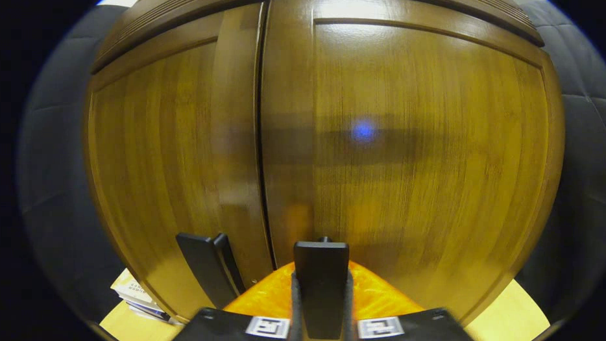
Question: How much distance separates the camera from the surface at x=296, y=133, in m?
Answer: 0.119

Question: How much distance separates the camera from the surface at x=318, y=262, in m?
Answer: 0.106

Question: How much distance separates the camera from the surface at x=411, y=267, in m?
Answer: 0.131

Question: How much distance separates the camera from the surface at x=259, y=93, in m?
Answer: 0.119

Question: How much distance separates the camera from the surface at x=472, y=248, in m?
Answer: 0.119

